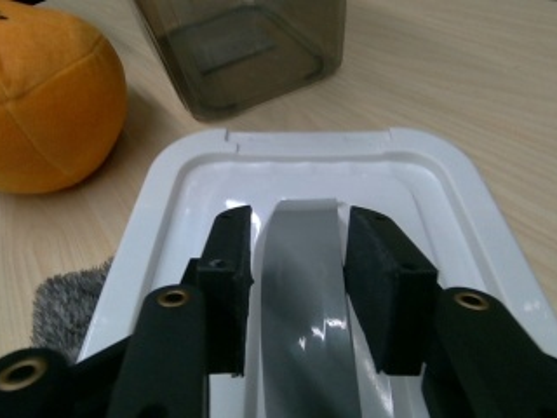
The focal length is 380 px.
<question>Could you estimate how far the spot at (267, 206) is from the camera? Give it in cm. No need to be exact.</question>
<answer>19 cm</answer>
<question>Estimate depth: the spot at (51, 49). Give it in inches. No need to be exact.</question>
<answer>8 in</answer>
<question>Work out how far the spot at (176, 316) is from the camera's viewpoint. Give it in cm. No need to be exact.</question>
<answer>6 cm</answer>
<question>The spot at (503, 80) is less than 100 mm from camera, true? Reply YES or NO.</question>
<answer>NO</answer>
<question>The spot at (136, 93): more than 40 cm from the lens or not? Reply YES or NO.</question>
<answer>NO</answer>
